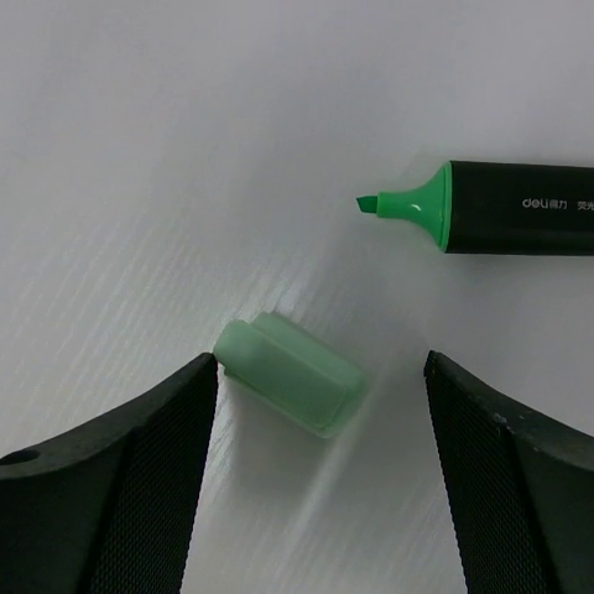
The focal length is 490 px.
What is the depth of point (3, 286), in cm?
16.9
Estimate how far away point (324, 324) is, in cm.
15.6
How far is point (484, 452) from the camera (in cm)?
9.7
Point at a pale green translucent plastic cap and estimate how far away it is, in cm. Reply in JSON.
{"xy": [291, 376], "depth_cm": 14.4}
